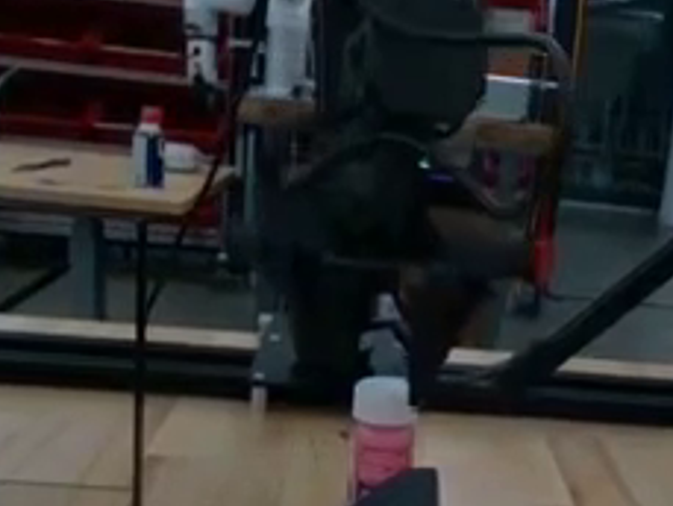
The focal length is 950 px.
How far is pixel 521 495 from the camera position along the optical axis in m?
0.611

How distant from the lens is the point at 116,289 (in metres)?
3.142

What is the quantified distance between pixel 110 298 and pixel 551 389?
8.147 ft

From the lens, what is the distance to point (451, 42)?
46.9cm

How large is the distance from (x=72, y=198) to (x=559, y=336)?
1659 millimetres

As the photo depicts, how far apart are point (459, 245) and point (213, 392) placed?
0.335 metres

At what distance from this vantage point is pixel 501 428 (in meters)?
0.729

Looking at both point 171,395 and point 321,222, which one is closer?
point 321,222

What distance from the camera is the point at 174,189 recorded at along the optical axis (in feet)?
7.884

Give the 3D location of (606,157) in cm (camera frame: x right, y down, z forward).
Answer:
(136.4, -49.0, 472.5)

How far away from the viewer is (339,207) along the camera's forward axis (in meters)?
0.507

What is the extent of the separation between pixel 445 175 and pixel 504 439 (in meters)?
0.272

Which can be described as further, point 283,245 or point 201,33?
point 201,33

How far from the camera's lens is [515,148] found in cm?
235.5

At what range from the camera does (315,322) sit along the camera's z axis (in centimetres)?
71.9

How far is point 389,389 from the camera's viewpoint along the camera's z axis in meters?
0.563

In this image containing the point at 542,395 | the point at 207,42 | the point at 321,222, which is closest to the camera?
the point at 321,222

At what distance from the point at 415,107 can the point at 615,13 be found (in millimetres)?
4603

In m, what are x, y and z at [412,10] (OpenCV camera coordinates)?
(0.039, -0.116, 0.475)

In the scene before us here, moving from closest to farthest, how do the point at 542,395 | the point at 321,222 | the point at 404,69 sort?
the point at 404,69
the point at 321,222
the point at 542,395

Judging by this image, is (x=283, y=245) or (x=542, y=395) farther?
(x=542, y=395)

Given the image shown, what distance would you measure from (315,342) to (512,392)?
169 mm

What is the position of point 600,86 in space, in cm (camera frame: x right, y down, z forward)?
(132.5, -83.7, 471.8)
